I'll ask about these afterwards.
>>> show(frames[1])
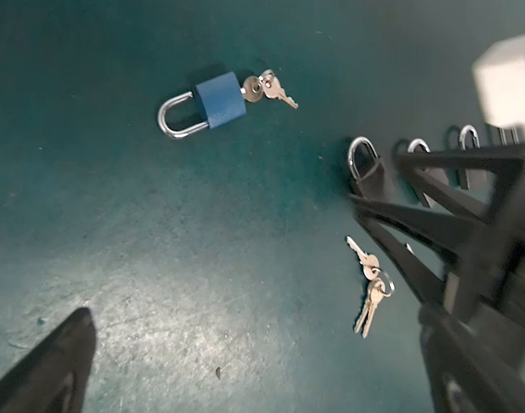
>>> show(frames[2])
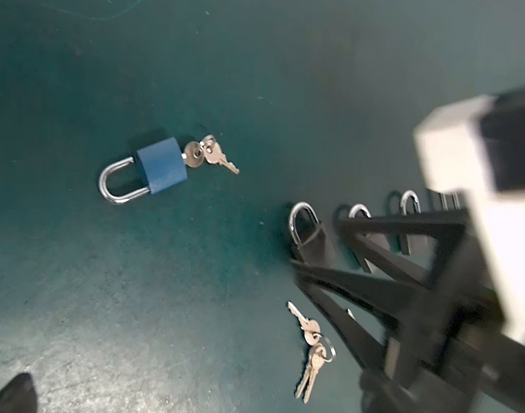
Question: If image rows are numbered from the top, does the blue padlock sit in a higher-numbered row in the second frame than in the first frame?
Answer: yes

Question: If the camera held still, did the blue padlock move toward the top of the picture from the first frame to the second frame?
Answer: no

